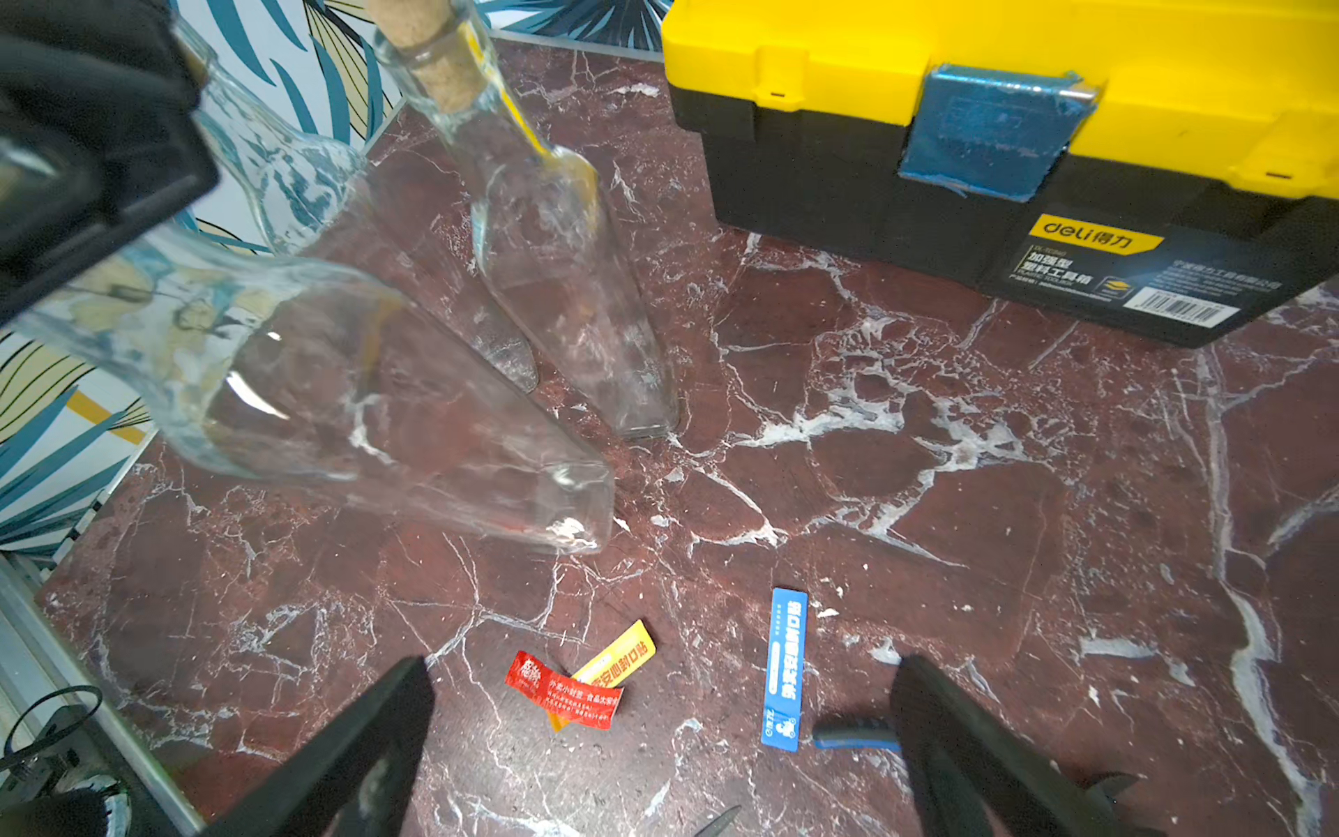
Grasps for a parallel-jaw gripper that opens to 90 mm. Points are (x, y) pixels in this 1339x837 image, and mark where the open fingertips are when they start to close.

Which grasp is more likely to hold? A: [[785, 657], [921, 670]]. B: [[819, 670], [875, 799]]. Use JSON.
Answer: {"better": "B", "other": "misses"}

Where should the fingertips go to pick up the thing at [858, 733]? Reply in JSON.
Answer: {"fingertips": [[840, 694], [853, 765]]}

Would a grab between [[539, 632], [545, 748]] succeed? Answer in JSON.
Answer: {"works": true}

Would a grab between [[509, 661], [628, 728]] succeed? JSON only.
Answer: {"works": true}

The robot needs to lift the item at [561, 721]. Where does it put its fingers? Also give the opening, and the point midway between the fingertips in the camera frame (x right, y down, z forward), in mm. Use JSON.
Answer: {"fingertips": [[527, 639], [590, 746]], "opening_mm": 72, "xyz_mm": [-63, 165, 300]}

